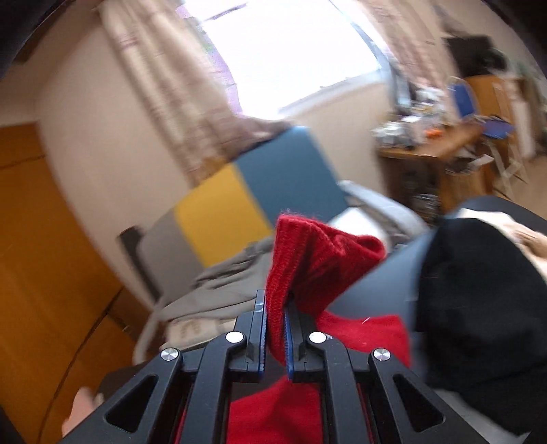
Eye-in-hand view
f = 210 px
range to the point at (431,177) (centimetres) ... 81.9
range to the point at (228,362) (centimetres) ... 6.7
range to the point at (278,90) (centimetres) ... 100.7
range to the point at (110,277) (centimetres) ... 126.7
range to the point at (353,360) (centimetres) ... 6.6
